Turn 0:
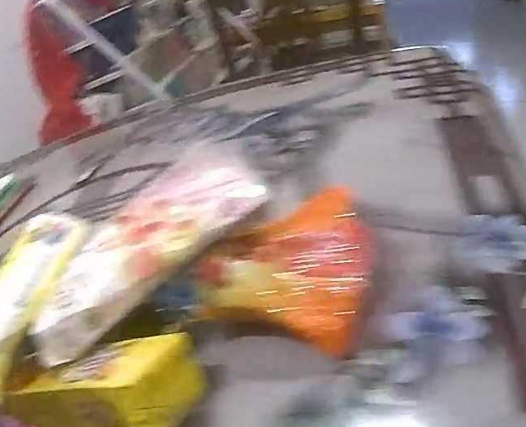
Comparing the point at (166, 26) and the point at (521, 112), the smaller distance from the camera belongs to the point at (166, 26).
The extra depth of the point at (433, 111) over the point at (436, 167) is 0.096 m.
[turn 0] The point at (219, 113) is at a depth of 0.690 m.
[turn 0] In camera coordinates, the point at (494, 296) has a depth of 0.279 m.
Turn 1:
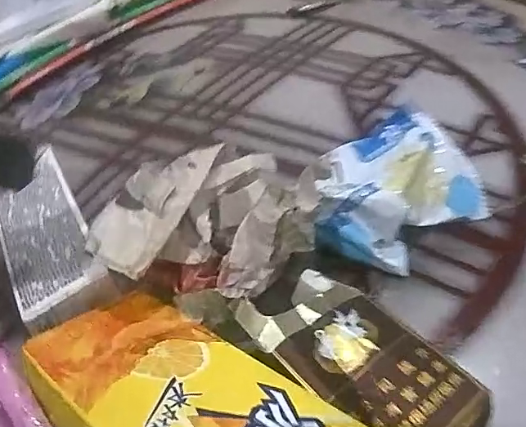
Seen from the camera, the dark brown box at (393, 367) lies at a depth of 0.158 m.
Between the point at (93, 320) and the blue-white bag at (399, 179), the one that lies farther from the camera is the blue-white bag at (399, 179).
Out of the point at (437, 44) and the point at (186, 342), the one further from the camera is the point at (437, 44).
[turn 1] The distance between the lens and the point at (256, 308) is 0.172 m.
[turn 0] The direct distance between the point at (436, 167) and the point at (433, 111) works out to 0.124 m.
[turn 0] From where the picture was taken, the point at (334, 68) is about 0.723 m away.
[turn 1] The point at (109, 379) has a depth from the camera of 0.139 m.
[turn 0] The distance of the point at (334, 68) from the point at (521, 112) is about 1.760 m.
